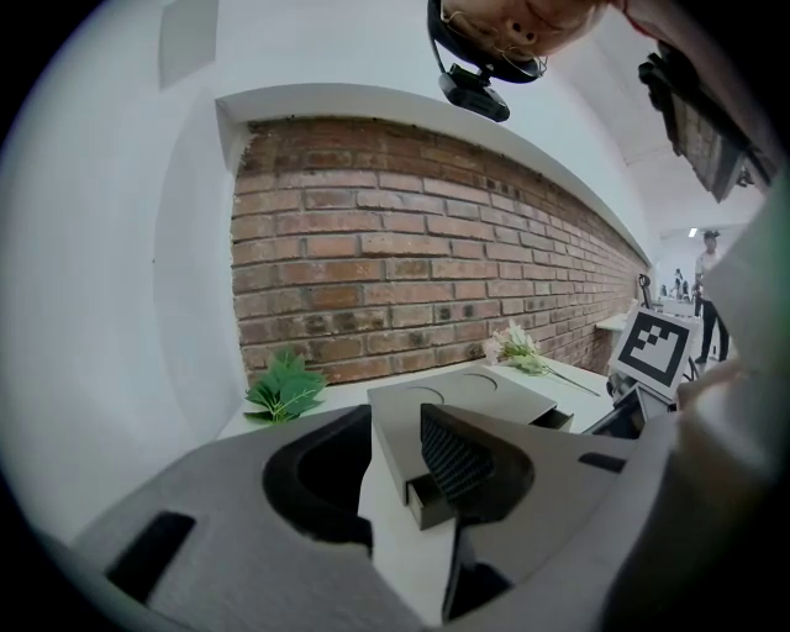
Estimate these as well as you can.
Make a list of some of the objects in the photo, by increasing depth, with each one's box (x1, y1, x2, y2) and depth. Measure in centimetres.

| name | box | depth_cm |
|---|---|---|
| green leafy plant | [244, 348, 326, 423] | 27.5 |
| white flower bouquet | [484, 320, 600, 396] | 43.2 |

